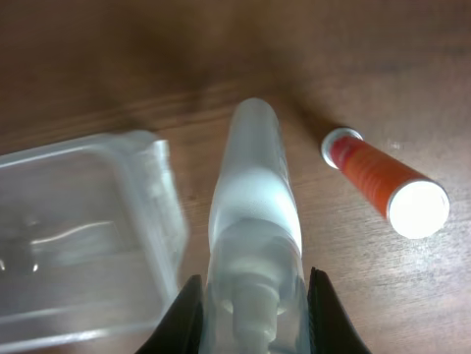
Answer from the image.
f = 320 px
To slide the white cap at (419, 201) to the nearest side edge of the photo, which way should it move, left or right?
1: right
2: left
1: right

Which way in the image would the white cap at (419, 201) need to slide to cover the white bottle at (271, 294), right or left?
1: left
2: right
1: left

